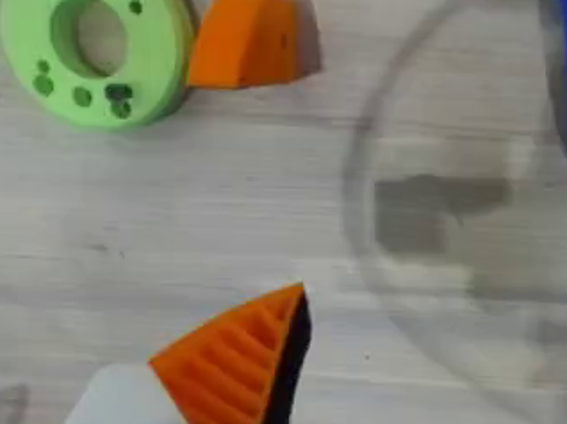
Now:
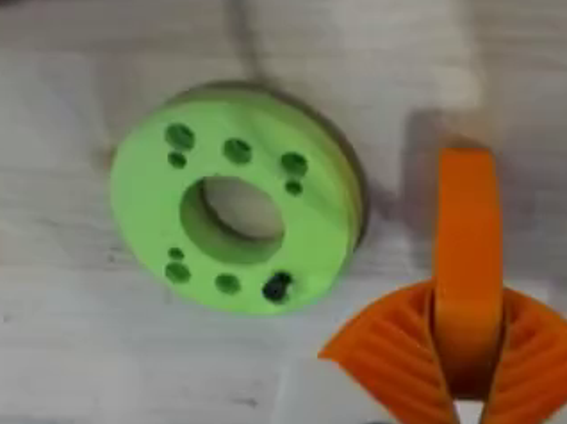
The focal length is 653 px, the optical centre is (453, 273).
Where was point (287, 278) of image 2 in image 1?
[129, 92]
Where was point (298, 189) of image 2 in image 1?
[139, 8]
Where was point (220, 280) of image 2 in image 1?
[76, 92]
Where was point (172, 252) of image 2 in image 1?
[40, 64]
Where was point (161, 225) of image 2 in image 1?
[34, 38]
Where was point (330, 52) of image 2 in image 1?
out of view
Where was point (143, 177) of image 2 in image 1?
out of view
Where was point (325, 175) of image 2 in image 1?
out of view
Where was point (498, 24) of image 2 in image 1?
out of view
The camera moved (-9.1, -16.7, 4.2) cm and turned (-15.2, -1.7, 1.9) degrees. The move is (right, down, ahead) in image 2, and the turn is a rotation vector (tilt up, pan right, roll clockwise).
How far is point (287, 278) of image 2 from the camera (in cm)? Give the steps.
Same point in image 1: (129, 92)
Lens distortion: small
With the camera's turn undone = (129, 92) rotated by (15.2, 1.7, -1.9) degrees = (107, -97)
Disparity in y = -97 - 278 = -375 px
Pixels from centre = -97 - 273 = -370 px
Depth = (focal length × move down - pixels from centre × move ahead) / disparity = (653 × (-16.7) - (-370) × 4.2) / (-375) = (-10905.1 - (-1554)) / (-375) = -9351.1 / (-375) = 24.9 cm
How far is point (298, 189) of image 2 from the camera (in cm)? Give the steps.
Same point in image 1: (139, 8)
Lens distortion: small
With the camera's turn undone = (139, 8) rotated by (15.2, 1.7, -1.9) degrees = (102, -205)
Disparity in y = -205 - 189 = -394 px
Pixels from centre = -205 - 273 = -478 px
Depth = (focal length × move down - pixels from centre × move ahead) / disparity = (653 × (-16.7) - (-478) × 4.2) / (-394) = (-10905.1 - (-2007.6)) / (-394) = -8897.5 / (-394) = 22.6 cm
